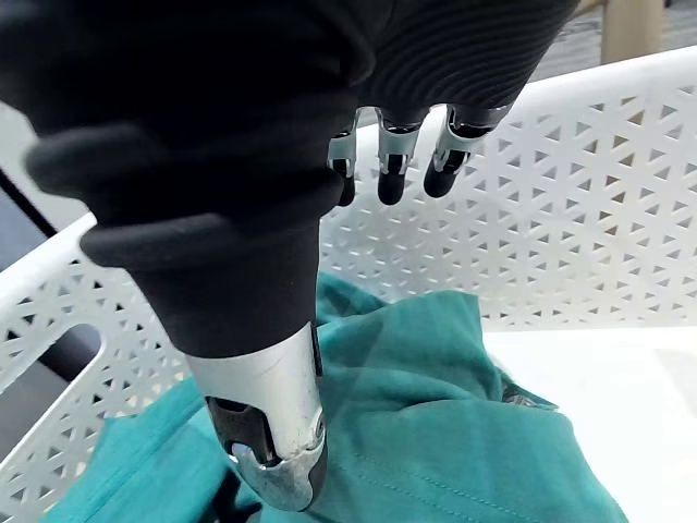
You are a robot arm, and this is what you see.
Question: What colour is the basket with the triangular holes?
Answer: The basket is white.

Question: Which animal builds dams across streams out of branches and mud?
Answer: Beavers build dams across streams out of branches and mud.

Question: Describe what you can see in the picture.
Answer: Your black and silver robotic hand is reaching into a white perforated basket that holds a crumpled teal cloth.

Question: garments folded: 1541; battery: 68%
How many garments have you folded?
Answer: 1541 garments

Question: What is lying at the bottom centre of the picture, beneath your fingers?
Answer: A crumpled piece of fabric

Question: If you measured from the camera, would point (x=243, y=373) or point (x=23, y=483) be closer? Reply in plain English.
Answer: Point (x=243, y=373) is closest.

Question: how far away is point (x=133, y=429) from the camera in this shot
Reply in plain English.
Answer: Roughly 14.7 cm.

